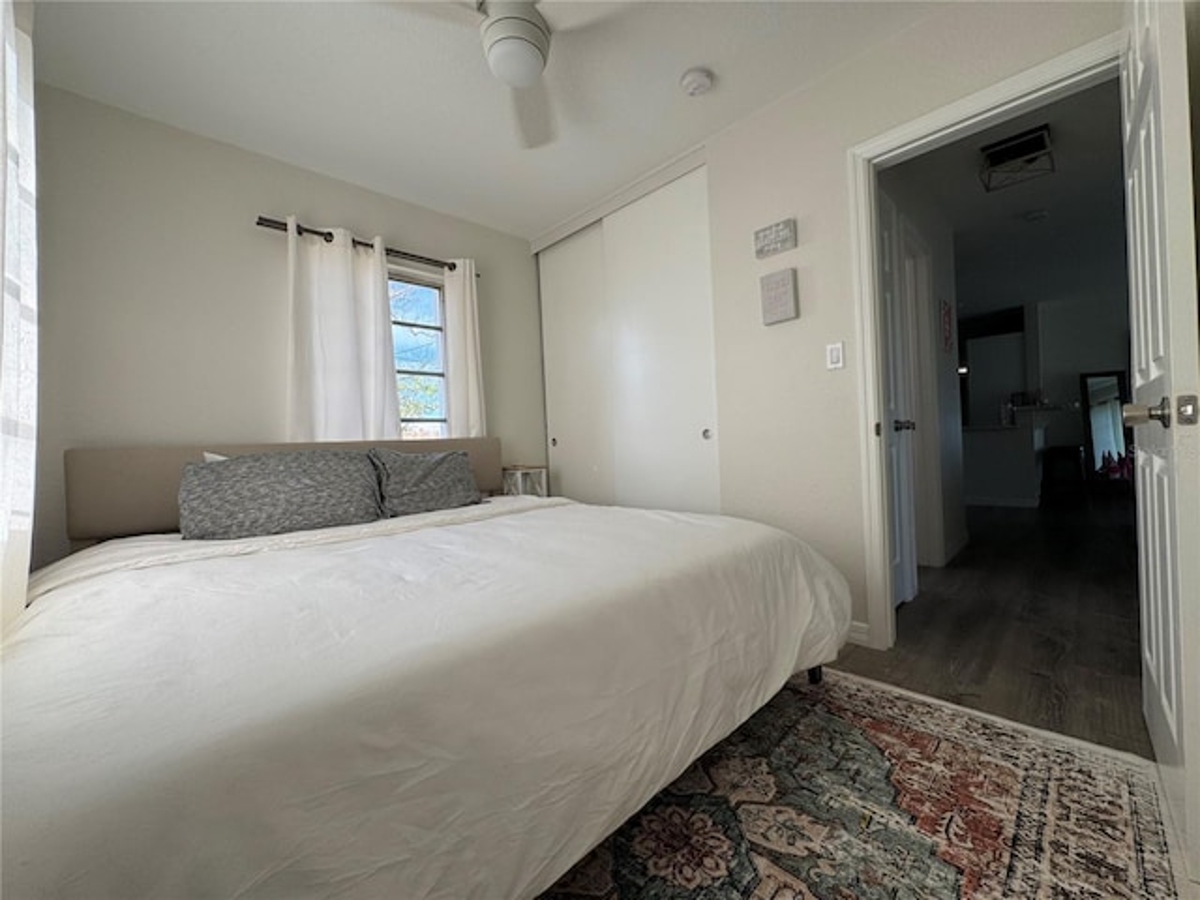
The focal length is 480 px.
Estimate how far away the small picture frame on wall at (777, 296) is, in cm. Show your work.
Edges: (779, 269), (779, 324)
True size ≈ 26.1 cm
Size in pixels = 324 - 269 = 55 px
Distance from the camera = focal length × true size / size in pixels = 480 × 26.1 / 55 = 227.8 cm
